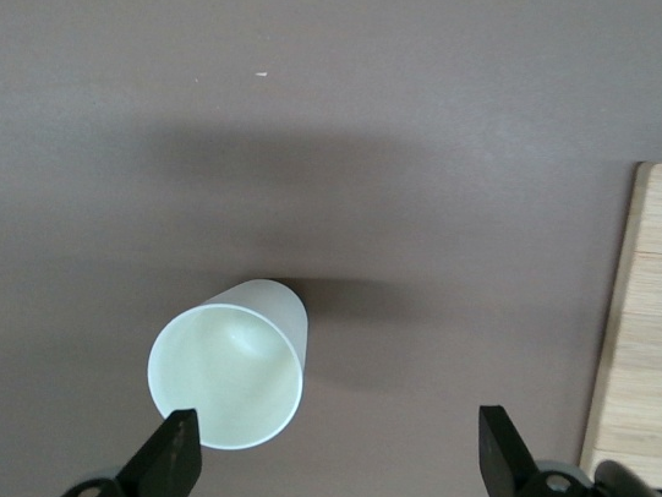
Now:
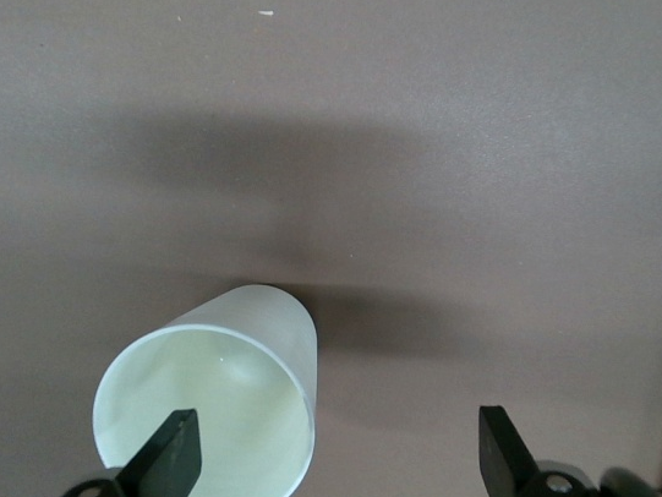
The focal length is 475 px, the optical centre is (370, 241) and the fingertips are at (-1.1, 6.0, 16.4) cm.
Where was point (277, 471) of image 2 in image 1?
[272, 415]
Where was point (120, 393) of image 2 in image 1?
[165, 357]
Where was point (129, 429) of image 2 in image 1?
[170, 384]
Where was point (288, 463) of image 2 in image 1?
[281, 410]
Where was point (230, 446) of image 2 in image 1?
[240, 399]
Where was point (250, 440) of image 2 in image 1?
[255, 395]
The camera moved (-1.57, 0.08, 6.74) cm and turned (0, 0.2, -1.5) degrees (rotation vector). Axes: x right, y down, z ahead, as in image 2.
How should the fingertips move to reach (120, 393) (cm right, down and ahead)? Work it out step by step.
Same point in image 1: (165, 357)
Lens distortion: small
Without the rotation = (165, 357) rotated by (0, -0.2, 1.5) degrees = (160, 352)
Parallax in y = 352 - 393 = -41 px
Pixels from centre = 352 - 241 = 111 px
Depth = (focal length * move down - pixels from centre * move ahead) / parallax = (475 * 0.08 - 111 * 6.74) / (-41) = (38 - 748.14) / (-41) = -710.14 / (-41) = 17.3 cm
Right of the camera = (x - centre x) * depth / focal length = (120 - 370) * 17.3 / 475 = -9.1 cm
Down from the camera = (y - centre y) * depth / focal length = (393 - 241) * 17.3 / 475 = 5.5 cm
From the fingertips = (right, down, depth) - fingertips = (-9.1, 5.5, 17.3) - (-1.1, 6.0, 16.4) = (-8.0, -0.5, 0.9) cm
Between the fingers? no
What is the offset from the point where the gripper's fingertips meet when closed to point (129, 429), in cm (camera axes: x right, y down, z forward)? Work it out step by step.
Same point in image 1: (170, 384)
Lens distortion: small
Without the rotation = (170, 384) rotated by (0, -0.2, 1.5) degrees = (164, 379)
Parallax in y = 379 - 429 = -50 px
Pixels from centre = 379 - 241 = 138 px
Depth = (focal length * move down - pixels from centre * move ahead) / parallax = (475 * 0.08 - 138 * 6.74) / (-50) = (38 - 930.12) / (-50) = -892.12 / (-50) = 17.8 cm
Right of the camera = (x - centre x) * depth / focal length = (129 - 370) * 17.8 / 475 = -9.0 cm
Down from the camera = (y - centre y) * depth / focal length = (429 - 241) * 17.8 / 475 = 7.0 cm
From the fingertips = (right, down, depth) - fingertips = (-9.0, 7.0, 17.8) - (-1.1, 6.0, 16.4) = (-7.9, 1.0, 1.4) cm
Between the fingers? no
